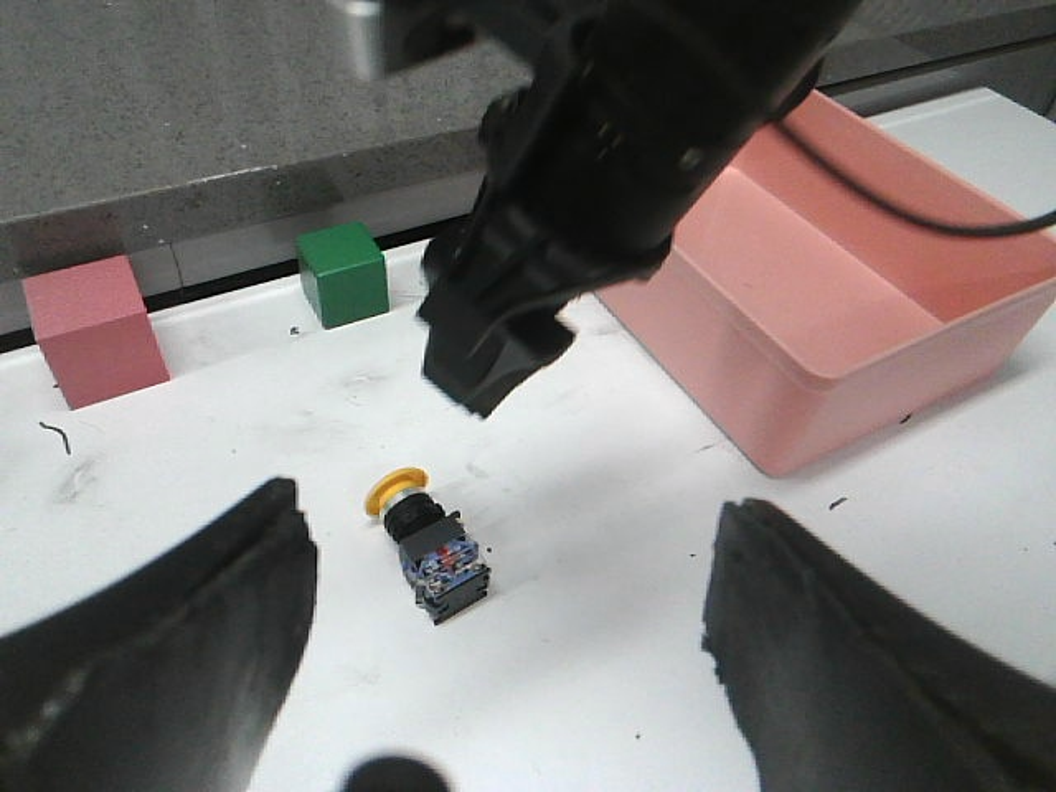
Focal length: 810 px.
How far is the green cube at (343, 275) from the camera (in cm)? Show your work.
Real span ≈ 6.4 cm
Edges: (332, 228), (355, 320)
Span in the image = √((355 - 332)² + (320 - 228)²) = 95 px
Distance = focal length × real span / span in the image = 810 × 6.4 / 95 = 54.6 cm
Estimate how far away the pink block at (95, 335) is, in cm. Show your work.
Real span ≈ 8.2 cm
Edges: (72, 267), (115, 395)
Span in the image = √((115 - 72)² + (395 - 267)²) = 135 px
Distance = focal length × real span / span in the image = 810 × 8.2 / 135 = 49.2 cm
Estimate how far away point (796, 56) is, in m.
0.20
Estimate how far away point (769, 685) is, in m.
0.09
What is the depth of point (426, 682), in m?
0.39
